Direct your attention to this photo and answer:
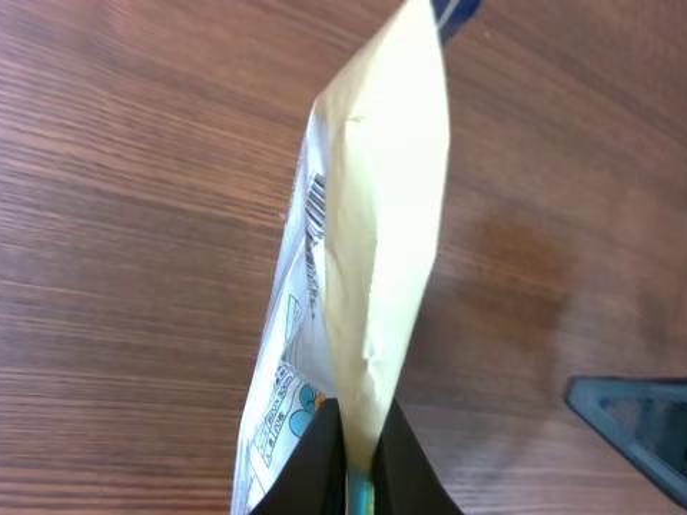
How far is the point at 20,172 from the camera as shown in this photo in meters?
0.19

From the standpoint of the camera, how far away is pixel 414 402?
10.65 inches

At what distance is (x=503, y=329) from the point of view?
0.966 ft

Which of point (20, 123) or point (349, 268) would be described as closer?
point (349, 268)

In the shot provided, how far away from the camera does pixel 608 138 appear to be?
0.33 meters

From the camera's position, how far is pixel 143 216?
0.691ft

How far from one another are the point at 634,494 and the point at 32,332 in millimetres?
423

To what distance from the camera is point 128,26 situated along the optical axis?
20.4cm

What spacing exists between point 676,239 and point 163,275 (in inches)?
14.98

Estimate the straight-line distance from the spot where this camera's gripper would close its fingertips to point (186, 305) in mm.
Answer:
146

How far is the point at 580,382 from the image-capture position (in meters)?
0.23

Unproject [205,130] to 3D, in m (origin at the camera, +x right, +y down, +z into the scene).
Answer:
(-0.064, -0.059, 0.219)

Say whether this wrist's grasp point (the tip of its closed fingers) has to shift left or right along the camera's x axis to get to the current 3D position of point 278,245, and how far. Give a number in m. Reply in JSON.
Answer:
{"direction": "left", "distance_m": 0.035}

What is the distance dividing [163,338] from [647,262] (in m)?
0.35

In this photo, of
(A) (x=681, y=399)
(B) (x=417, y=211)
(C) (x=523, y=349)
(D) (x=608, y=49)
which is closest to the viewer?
(B) (x=417, y=211)

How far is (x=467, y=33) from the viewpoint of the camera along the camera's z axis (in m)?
0.27

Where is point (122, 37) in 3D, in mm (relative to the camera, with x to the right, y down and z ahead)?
(-96, -95, 204)

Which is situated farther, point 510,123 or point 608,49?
point 608,49

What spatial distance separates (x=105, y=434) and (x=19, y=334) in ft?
0.18

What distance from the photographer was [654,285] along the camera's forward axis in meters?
0.35

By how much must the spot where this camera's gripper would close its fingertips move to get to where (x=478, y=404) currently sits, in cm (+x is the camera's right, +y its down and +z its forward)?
(8.3, 5.9, 19.4)

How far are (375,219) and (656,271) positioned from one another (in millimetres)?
366

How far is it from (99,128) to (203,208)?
0.177ft

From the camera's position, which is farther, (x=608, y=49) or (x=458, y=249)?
(x=608, y=49)

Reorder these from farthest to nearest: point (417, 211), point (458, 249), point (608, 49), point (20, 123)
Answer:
1. point (608, 49)
2. point (458, 249)
3. point (20, 123)
4. point (417, 211)

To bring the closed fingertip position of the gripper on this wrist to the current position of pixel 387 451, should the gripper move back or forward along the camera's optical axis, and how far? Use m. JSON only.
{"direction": "back", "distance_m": 0.024}

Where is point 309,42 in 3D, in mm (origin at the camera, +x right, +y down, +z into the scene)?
(-17, -109, 236)
